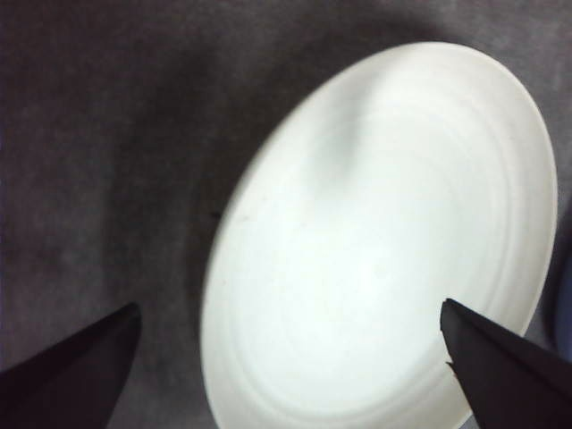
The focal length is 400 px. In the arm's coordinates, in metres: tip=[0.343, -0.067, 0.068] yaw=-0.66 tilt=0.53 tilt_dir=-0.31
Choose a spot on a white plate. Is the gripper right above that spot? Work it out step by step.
White plate: at (399, 194)
Going straight down, the gripper lands at: (240, 271)
Offset right in the image ≈ 0.086 m
Offset up in the image ≈ 0.025 m
Image right, in the arm's axes = (cos(yaw), sin(yaw)) = (cos(-0.66), sin(-0.66)) = (0.790, -0.613)
Image up, in the arm's axes = (-sin(yaw), cos(yaw)) = (0.613, 0.790)
Move = offset right · image right + offset up · image up = 0.086 · (0.790, -0.613) + 0.025 · (0.613, 0.790) = (0.083, -0.033) m
Goal = tip + move = (0.343, -0.067) + (0.083, -0.033) = (0.426, -0.100) m
Distance to move = √(0.083² + (-0.033)²) = 0.089 m
Lined up (within 0.02 m)? 0.089 ≥ 0.02, so no
